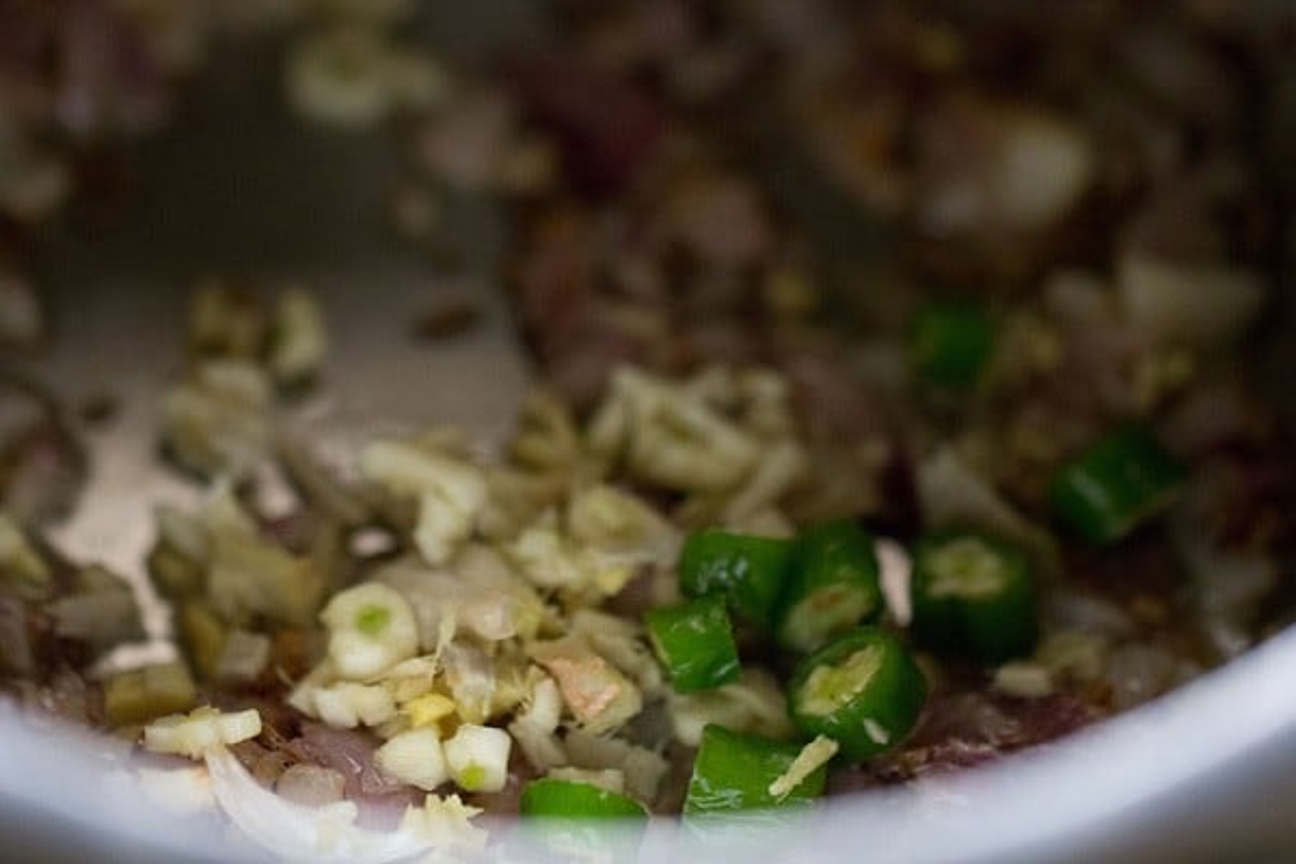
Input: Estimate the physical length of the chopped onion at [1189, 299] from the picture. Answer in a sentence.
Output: In the real world, the longest dimension of the chopped onion at [1189, 299] is about 12 millimeters.
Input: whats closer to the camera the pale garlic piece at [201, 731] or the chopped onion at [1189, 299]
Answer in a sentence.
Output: In the comparison between the pale garlic piece at [201, 731] and the chopped onion at [1189, 299], the closer to the camera is the pale garlic piece.
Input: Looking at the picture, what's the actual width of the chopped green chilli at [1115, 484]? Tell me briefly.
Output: The chopped green chilli at [1115, 484] is roughly 8 millimeters across.
